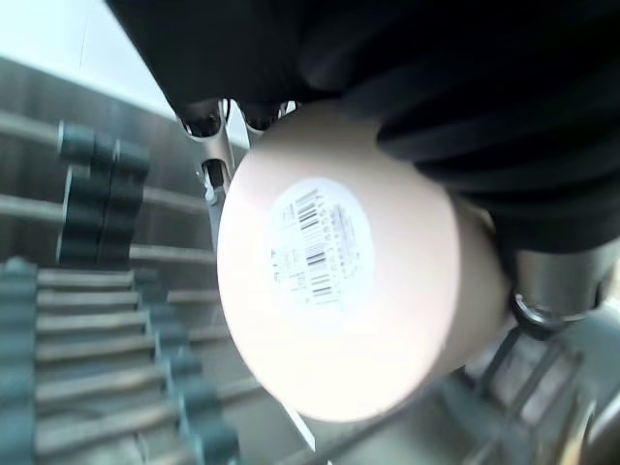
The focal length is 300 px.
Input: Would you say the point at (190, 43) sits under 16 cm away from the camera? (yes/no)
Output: yes
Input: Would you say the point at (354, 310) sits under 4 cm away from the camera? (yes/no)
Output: no
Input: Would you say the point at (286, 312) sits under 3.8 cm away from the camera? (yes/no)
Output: no
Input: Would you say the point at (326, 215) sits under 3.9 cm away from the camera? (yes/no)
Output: no
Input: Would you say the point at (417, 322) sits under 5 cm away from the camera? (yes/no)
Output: no
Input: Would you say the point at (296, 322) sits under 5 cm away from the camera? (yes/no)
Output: no
